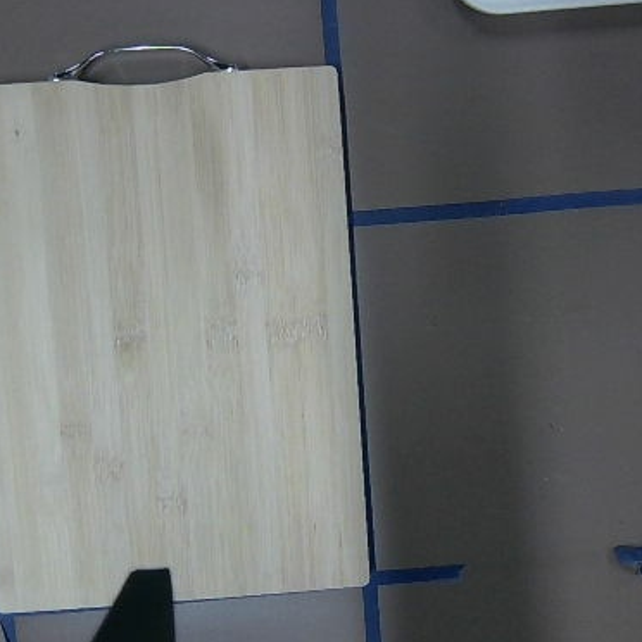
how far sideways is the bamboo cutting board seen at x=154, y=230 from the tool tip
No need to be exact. Left: 13 cm.
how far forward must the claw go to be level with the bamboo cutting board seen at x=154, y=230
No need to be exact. 35 cm.
